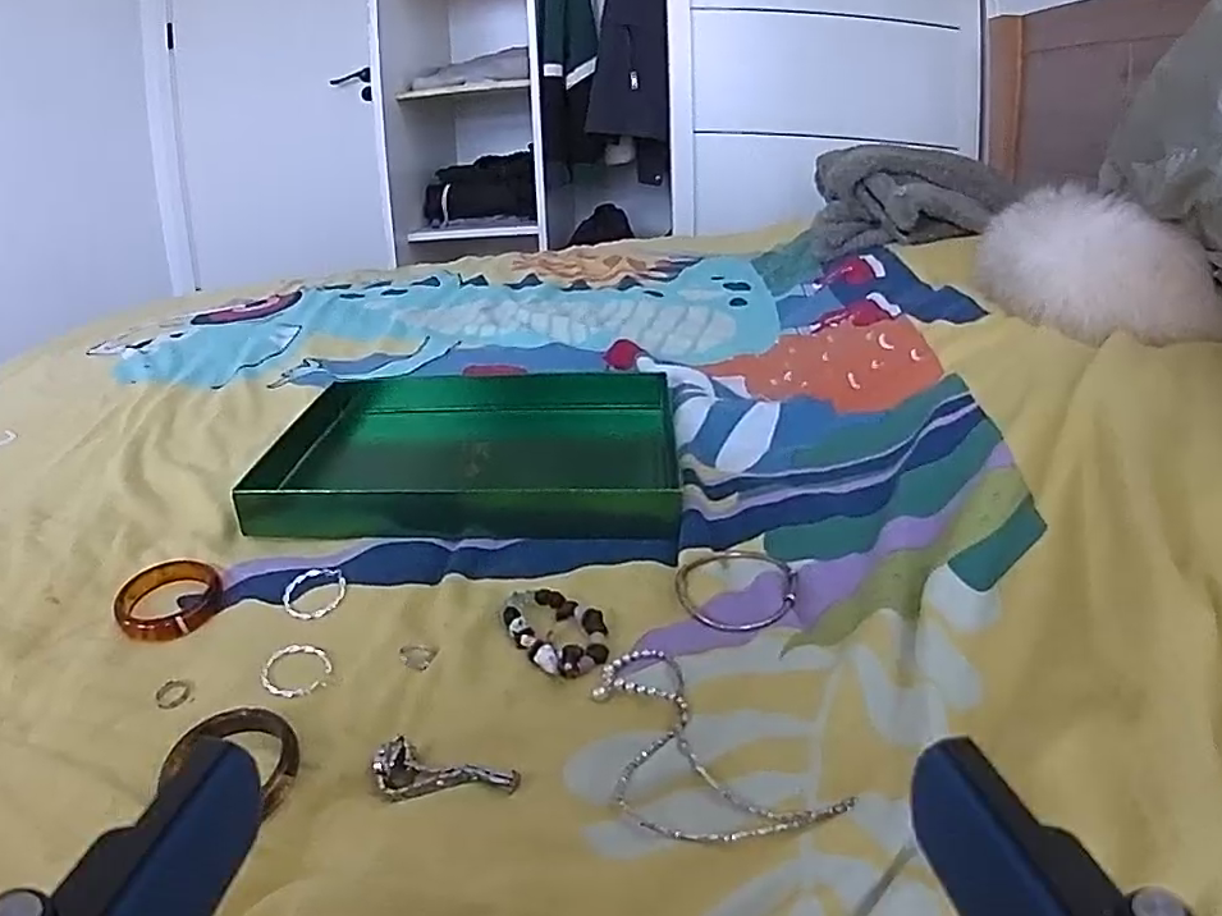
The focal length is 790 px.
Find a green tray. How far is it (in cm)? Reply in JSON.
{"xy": [552, 454], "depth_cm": 60.0}
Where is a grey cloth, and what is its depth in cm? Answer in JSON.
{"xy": [887, 195], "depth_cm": 91.7}
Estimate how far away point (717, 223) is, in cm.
172.4
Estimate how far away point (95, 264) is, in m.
2.150
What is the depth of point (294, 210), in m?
2.404
